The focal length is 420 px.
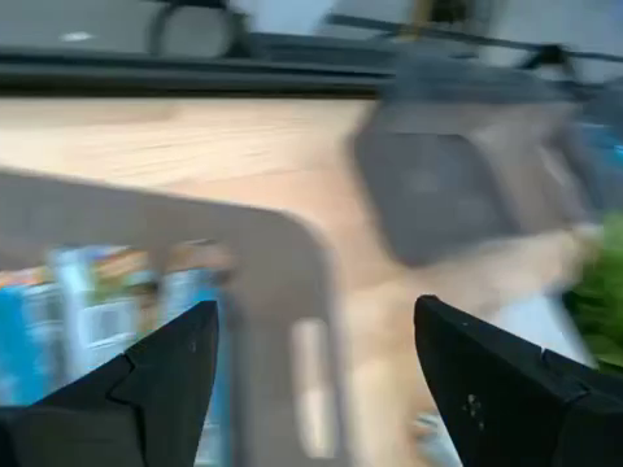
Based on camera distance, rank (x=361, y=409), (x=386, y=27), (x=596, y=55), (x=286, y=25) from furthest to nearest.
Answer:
(x=596, y=55), (x=386, y=27), (x=286, y=25), (x=361, y=409)

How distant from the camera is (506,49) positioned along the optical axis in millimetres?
2731

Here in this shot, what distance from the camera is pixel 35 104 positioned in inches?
8.91

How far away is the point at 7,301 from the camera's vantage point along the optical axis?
176 mm

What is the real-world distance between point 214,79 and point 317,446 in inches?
9.47

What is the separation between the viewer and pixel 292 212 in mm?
290

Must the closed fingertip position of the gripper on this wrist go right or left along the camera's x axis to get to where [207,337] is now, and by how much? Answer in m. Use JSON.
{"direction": "left", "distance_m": 0.023}

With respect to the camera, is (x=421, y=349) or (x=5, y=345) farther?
(x=5, y=345)

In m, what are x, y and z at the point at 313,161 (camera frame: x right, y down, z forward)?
(0.001, -0.054, 0.320)

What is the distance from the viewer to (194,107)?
0.928ft

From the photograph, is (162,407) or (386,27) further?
(386,27)

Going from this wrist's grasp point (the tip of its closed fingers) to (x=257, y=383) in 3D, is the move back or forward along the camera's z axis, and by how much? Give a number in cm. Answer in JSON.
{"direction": "forward", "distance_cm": 11.8}

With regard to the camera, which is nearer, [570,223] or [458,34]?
[570,223]

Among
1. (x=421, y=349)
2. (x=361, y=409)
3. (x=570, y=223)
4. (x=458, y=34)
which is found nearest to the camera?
(x=421, y=349)

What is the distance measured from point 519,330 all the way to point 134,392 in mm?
292

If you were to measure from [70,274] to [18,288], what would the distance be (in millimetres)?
24

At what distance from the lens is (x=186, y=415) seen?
0.256ft

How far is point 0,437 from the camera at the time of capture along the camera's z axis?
0.033m

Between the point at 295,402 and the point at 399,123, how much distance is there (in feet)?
0.844

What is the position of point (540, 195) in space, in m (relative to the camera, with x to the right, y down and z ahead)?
(0.214, -0.036, 0.413)

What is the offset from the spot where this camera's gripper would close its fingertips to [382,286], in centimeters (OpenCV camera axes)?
(4.9, 1.7, 19.3)

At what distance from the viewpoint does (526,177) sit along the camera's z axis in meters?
0.416

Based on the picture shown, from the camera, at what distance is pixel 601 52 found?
142.13 inches

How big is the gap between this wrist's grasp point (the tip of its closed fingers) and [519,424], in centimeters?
5.3

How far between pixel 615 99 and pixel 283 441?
1.886 ft

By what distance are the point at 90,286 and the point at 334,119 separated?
0.237 metres

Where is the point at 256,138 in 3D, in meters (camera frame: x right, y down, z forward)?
(-0.040, -0.068, 0.301)
